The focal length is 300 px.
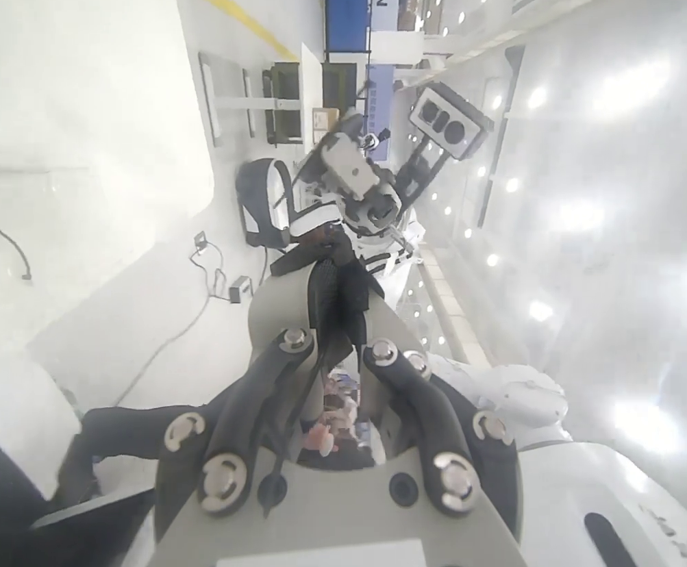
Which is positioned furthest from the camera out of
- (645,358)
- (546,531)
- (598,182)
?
(598,182)

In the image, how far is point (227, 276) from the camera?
2155 millimetres

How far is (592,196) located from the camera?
4037 mm

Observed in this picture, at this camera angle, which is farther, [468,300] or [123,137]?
[468,300]

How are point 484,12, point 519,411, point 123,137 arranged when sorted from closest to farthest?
point 123,137 → point 519,411 → point 484,12

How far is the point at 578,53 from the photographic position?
4141mm

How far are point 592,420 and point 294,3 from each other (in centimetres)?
640.6

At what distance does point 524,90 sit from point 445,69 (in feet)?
7.181

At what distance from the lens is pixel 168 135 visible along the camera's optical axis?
0.434 m

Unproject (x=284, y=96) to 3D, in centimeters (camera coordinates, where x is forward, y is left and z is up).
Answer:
(252.1, 49.6, 158.2)

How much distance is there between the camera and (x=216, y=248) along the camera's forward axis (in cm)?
196.0

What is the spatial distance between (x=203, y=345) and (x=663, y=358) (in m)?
4.696

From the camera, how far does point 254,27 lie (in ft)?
7.615

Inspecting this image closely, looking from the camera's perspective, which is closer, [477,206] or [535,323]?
[535,323]

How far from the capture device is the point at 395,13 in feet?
16.120

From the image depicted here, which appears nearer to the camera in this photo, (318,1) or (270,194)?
(270,194)

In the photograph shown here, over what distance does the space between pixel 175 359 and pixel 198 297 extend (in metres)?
0.363

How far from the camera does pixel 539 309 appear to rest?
4.848 metres

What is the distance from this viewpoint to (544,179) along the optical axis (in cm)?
469.7

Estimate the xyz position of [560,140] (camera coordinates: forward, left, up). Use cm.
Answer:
(443.6, -323.7, 214.9)

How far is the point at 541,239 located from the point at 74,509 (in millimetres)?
5658

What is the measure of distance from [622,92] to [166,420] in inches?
219.99

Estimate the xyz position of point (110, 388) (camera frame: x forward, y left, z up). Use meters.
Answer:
(1.208, 0.900, -0.402)
